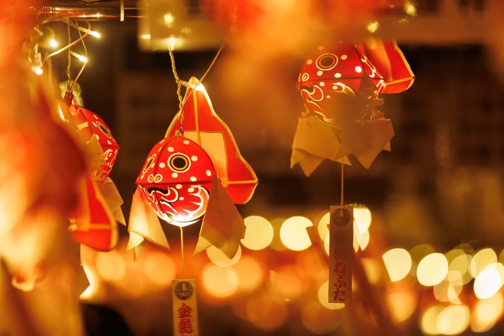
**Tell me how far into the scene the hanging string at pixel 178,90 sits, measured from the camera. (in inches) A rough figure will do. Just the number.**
38

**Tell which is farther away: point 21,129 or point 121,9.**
point 121,9

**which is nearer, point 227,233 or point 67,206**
point 67,206

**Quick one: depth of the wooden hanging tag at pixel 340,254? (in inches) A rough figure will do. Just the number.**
39

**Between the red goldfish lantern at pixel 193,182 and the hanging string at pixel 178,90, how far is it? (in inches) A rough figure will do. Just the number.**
6

